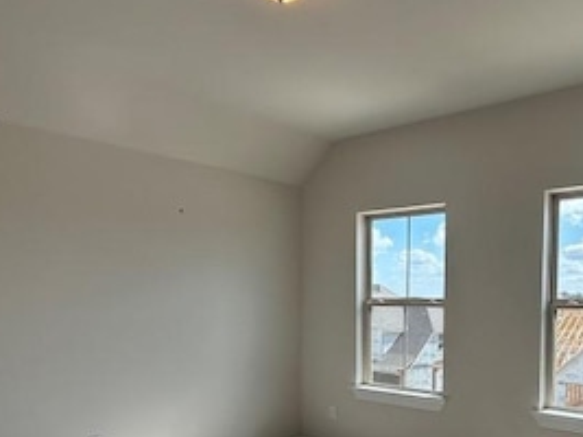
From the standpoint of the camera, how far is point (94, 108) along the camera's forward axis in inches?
160

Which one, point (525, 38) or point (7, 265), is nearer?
point (525, 38)

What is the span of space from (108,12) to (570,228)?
280 centimetres

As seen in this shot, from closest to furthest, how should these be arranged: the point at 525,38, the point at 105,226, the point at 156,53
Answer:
1. the point at 525,38
2. the point at 156,53
3. the point at 105,226

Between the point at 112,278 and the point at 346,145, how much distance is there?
210 cm

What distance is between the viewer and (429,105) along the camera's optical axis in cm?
409

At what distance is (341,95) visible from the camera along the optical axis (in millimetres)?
4019

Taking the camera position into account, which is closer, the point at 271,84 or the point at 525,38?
the point at 525,38

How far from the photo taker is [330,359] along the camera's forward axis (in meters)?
4.89

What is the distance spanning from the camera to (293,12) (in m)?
2.99

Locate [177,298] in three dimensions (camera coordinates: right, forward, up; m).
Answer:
(-0.81, 4.51, -0.64)

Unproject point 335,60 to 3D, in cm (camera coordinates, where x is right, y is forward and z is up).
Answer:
(29, 349, 85)

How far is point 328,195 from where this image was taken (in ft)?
16.7

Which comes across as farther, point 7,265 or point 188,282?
point 188,282

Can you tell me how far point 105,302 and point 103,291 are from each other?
0.08 meters

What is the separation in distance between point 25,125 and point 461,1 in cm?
269

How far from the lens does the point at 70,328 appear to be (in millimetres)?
4008

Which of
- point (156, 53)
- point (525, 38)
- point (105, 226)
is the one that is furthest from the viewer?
point (105, 226)

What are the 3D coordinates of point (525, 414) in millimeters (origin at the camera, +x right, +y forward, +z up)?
(1552, 3457, -1289)

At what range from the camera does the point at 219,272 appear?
476cm

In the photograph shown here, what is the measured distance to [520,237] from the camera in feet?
12.0

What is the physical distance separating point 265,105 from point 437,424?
259cm

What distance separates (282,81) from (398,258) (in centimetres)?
160
